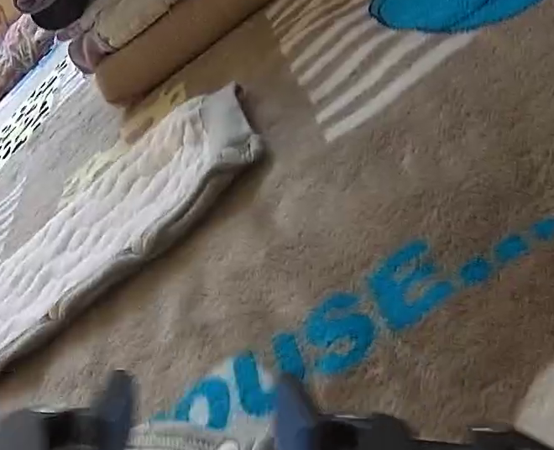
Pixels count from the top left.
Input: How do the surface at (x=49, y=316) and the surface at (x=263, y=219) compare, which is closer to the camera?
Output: The surface at (x=263, y=219).
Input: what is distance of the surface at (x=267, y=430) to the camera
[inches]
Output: 7 inches.
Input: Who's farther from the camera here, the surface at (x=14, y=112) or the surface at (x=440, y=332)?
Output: The surface at (x=14, y=112).
